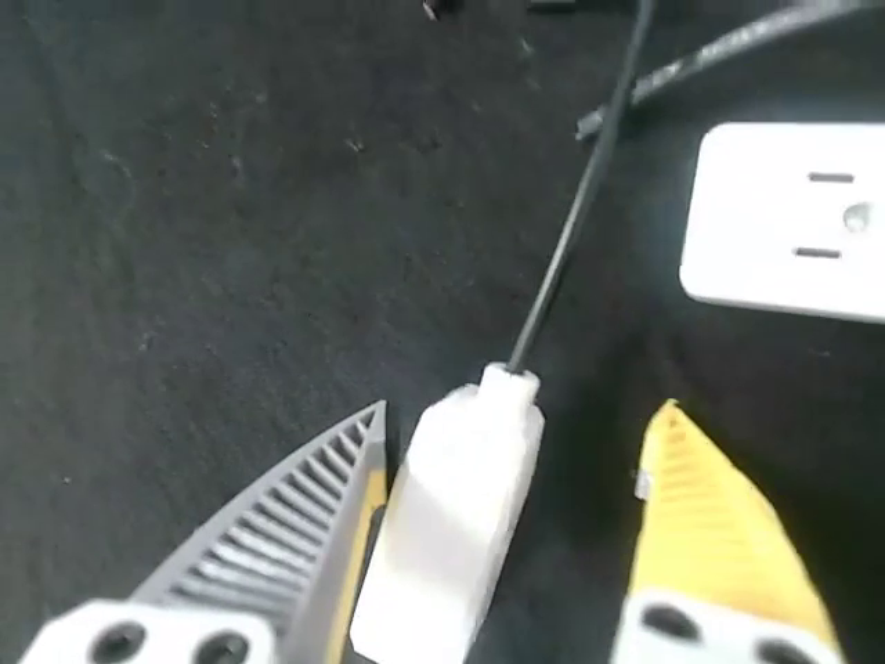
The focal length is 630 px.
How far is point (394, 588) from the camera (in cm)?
11.0
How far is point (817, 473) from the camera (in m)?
0.12
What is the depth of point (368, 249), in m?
0.15
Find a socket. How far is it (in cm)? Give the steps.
Pixel: (788, 222)
Opposite edges: (781, 122), (781, 310)
Size in pixels = 310 - 122 = 188 px
Physical size ≈ 3.0 cm
Depth = focal length · physical size / size in pixels = 630 · 3.0 / 188 = 10.1 cm
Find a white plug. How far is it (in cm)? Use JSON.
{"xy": [455, 512], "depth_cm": 10.8}
